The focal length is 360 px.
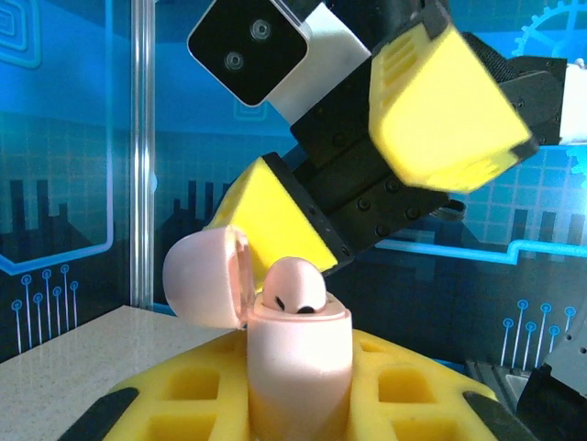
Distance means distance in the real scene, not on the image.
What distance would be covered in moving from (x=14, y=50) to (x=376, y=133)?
0.702 m

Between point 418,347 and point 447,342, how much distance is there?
5.4cm

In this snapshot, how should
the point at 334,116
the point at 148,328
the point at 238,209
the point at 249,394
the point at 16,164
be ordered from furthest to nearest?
the point at 148,328 → the point at 16,164 → the point at 334,116 → the point at 238,209 → the point at 249,394

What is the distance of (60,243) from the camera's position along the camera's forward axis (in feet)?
2.177

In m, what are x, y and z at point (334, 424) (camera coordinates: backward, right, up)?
(-0.060, 0.007, -0.035)

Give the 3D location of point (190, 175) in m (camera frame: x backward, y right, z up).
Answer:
(-0.806, -0.233, 0.099)

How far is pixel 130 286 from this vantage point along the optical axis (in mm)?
847

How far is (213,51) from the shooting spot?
0.505 feet

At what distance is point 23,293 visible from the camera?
1.981 ft

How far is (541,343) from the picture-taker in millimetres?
631

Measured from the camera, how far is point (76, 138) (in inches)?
26.52

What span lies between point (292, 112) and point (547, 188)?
612 mm

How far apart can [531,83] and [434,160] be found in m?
0.188

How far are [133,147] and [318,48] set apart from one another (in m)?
0.753

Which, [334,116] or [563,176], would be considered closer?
[334,116]

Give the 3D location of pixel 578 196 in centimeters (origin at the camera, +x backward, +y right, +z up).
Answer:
(-59.0, 47.6, 4.0)

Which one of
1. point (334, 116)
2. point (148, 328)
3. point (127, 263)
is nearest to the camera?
point (334, 116)

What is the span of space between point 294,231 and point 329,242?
0.025 metres

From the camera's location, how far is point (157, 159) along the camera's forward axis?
2.703 feet

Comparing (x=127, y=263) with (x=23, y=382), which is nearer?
(x=23, y=382)

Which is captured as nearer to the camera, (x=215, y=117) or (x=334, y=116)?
(x=334, y=116)

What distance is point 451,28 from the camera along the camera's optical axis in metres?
0.084

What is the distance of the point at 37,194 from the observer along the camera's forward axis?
2.006ft
